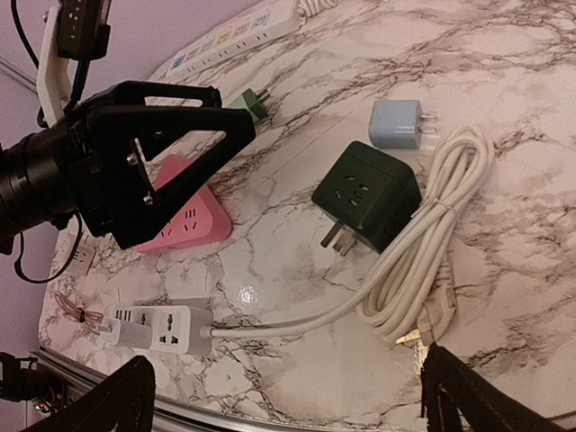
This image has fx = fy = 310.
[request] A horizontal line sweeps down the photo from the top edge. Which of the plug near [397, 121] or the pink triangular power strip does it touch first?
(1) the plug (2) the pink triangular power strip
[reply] (1) the plug
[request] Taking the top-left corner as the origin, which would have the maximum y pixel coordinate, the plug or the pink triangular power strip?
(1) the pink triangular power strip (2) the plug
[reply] (1) the pink triangular power strip
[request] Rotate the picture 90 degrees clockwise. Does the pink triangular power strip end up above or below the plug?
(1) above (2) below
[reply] (1) above
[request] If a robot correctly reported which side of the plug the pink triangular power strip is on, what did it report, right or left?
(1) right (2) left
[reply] (2) left
